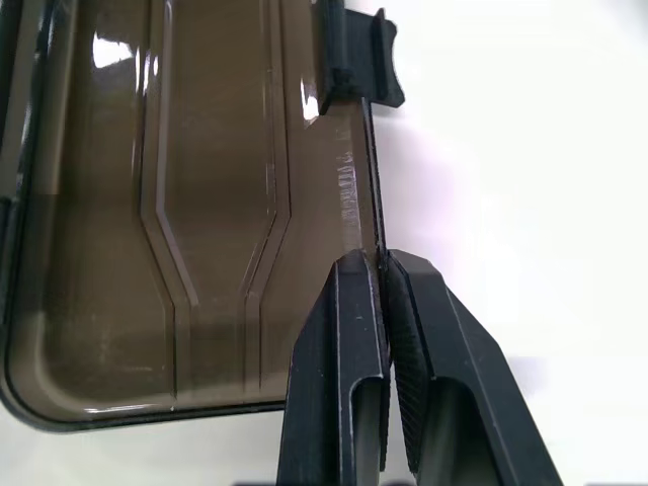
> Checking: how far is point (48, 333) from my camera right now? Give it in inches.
3.9
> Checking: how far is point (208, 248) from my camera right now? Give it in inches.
4.4
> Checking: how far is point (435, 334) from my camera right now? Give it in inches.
2.6
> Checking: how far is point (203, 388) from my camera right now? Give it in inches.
4.0
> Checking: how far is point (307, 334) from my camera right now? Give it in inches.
2.7
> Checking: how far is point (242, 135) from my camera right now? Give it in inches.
4.8
